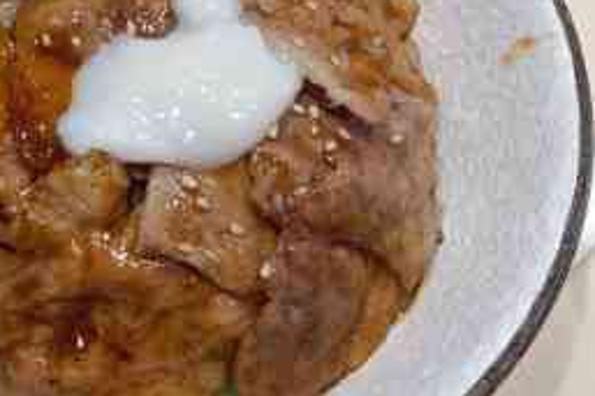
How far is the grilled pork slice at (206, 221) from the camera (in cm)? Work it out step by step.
Opposite edges: (137, 238), (275, 238)
Actual size ≈ 2.6 cm
Size in pixels = 275 − 137 = 138 px
Focal length ≈ 1260 px
Distance = focal length × actual size / size in pixels = 1260 × 2.6 / 138 = 23.7 cm
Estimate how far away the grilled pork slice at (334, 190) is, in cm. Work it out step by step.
Opposite edges: (407, 97), (407, 290)
Actual size ≈ 3.9 cm
Size in pixels = 290 − 97 = 193 px
Distance = focal length × actual size / size in pixels = 1260 × 3.9 / 193 = 25.5 cm
